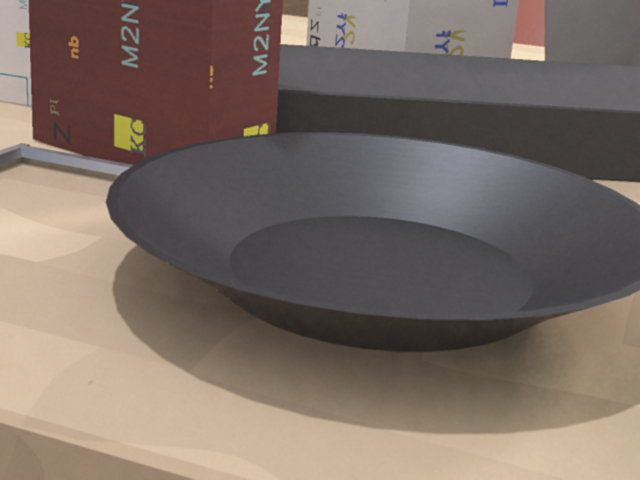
Of the plate at (382, 235) and the hex key at (61, 161), the camera is farther from the hex key.
Between the point at (482, 216) and the point at (199, 419), the one that lies farther from the camera is the point at (482, 216).
The distance from the camera to the point at (313, 230) is 0.31 m.
The point at (357, 343) sits 0.24 m from the camera.
Of the point at (489, 68) and the point at (100, 150), the one farther from the camera is the point at (489, 68).
The point at (135, 122) lies at roughly 0.36 m from the camera.
